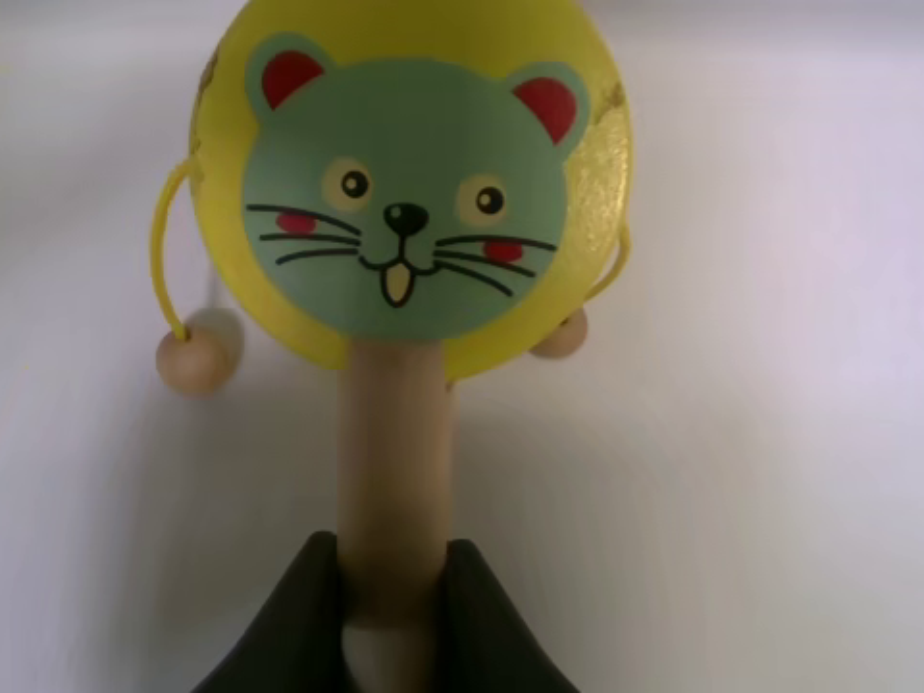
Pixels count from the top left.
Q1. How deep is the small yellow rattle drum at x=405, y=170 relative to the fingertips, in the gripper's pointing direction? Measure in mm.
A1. 10

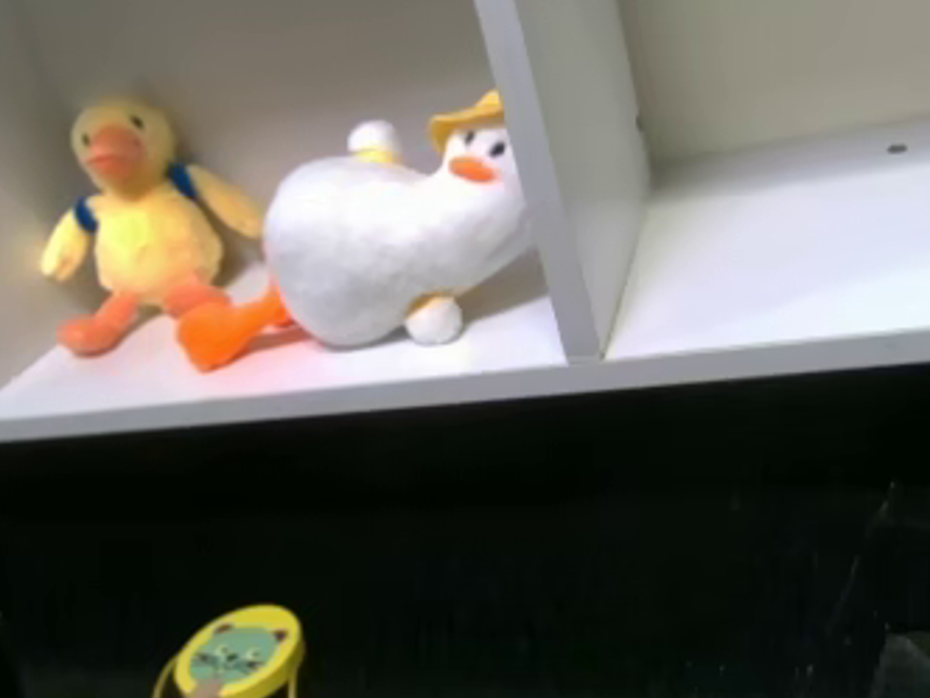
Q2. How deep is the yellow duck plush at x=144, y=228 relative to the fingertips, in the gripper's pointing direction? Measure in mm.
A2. 365

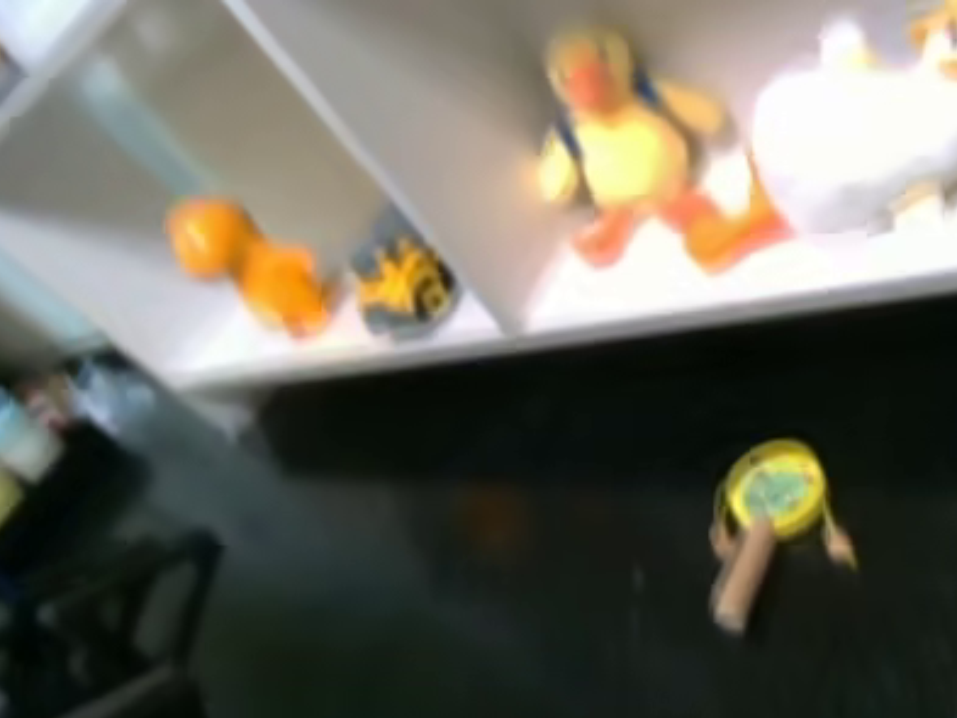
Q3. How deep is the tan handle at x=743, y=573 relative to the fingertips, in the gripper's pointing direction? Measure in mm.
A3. 233

